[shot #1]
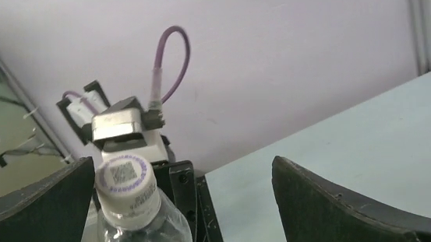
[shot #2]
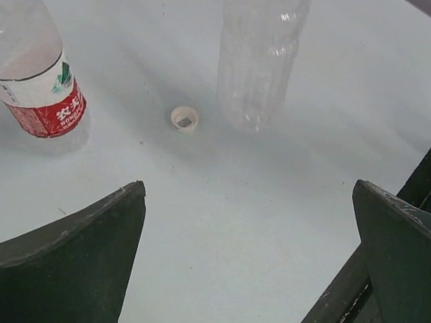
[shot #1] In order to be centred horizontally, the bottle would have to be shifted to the right.
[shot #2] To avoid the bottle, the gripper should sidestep right.
